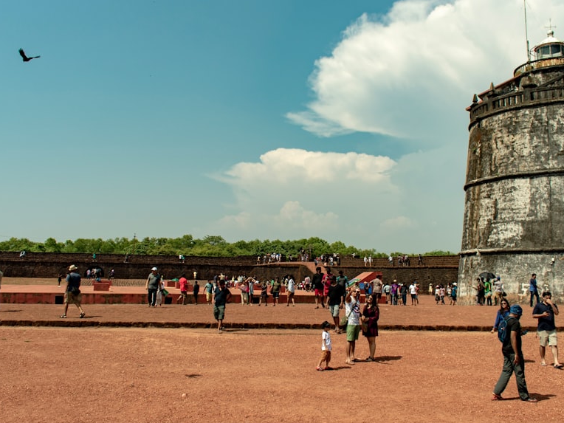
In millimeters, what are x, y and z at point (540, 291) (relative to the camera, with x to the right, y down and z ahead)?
(10090, 3112, 19102)

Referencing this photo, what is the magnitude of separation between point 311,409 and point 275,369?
1.88m

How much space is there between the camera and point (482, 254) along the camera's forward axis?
70.5ft

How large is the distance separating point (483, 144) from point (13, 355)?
20218mm

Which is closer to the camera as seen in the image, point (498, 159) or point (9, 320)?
point (9, 320)

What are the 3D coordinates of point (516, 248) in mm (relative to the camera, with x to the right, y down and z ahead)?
(9567, 1510, 20014)

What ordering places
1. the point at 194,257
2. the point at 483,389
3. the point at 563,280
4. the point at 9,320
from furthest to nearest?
the point at 194,257
the point at 563,280
the point at 9,320
the point at 483,389

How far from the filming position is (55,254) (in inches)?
1337

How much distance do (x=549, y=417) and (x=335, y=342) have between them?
177 inches

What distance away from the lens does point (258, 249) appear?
73.6 m

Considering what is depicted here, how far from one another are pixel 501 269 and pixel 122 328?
15.9 meters

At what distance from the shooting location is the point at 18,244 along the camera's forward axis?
6478cm

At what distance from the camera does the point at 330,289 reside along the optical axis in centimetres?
976

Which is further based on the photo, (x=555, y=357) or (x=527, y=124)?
(x=527, y=124)

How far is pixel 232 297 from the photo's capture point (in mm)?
19258

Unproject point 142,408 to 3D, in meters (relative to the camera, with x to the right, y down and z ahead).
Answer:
(-1.42, 2.02, 5.19)

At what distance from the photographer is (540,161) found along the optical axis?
775 inches

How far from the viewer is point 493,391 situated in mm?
5783

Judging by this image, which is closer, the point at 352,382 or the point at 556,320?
the point at 352,382

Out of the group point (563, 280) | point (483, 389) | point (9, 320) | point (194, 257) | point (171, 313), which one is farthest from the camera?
point (194, 257)

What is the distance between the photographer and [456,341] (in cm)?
938

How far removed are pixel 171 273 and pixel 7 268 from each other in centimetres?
1013

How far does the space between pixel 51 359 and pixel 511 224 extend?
18373 mm
